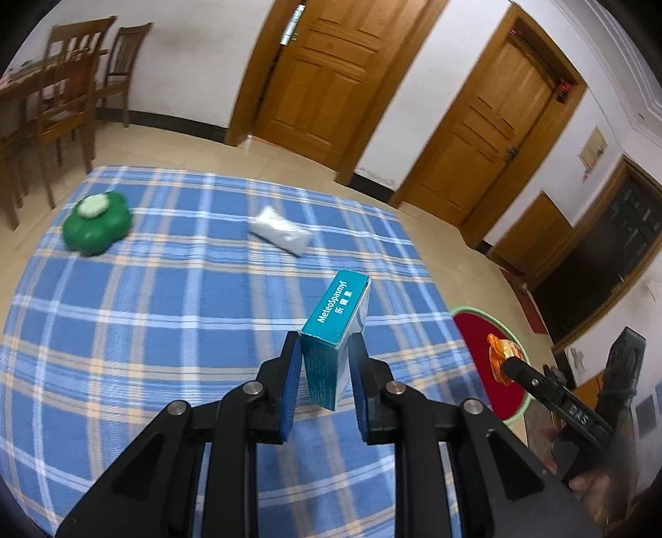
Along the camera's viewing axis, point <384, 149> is 1.62m out.
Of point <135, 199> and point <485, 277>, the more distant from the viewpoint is point <485, 277>.
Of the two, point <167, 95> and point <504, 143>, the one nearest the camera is point <167, 95>.
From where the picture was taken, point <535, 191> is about 1.64m away.
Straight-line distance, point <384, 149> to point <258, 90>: 1.03m.
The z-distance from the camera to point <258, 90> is 1.50m.
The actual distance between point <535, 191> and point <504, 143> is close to 0.50m.
